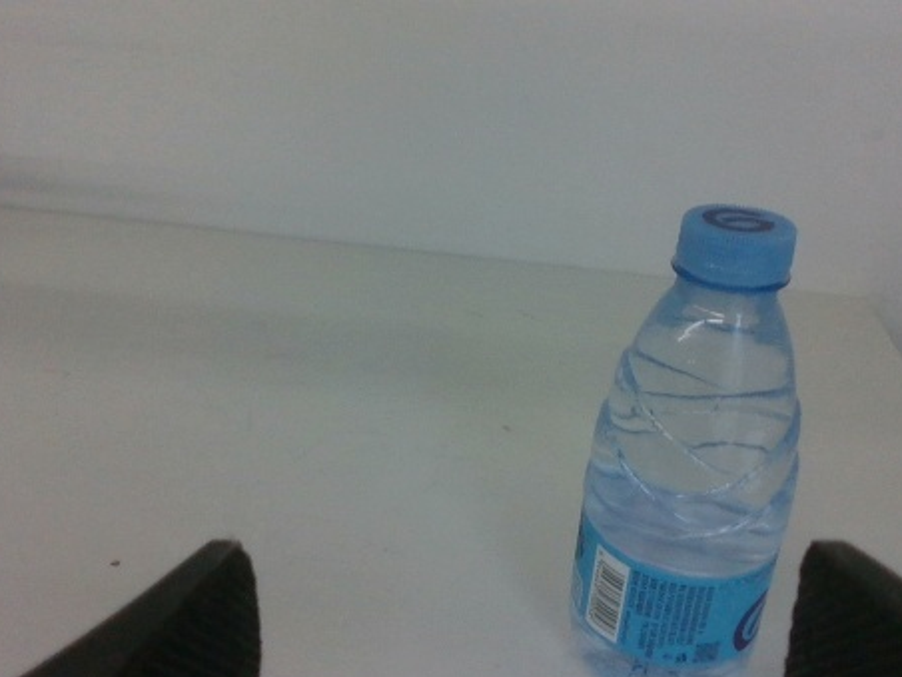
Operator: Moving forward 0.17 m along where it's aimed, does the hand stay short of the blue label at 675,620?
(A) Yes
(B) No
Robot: (B) No
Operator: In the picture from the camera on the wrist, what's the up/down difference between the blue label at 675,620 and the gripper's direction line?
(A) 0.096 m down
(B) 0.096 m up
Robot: (A) 0.096 m down
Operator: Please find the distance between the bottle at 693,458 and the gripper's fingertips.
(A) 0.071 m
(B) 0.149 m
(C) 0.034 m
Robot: (B) 0.149 m
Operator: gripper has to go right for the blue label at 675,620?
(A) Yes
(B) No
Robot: (A) Yes
